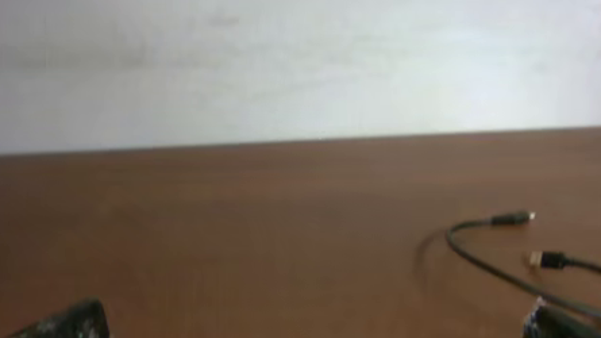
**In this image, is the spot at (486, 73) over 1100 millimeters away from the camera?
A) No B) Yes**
A

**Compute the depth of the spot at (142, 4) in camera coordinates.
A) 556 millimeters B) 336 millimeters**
A

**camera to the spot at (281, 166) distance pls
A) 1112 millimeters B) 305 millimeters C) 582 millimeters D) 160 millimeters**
C

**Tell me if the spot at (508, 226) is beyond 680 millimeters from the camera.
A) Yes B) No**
B

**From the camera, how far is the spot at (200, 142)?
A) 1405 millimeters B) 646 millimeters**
B

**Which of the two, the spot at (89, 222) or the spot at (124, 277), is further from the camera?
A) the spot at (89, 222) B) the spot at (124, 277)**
A

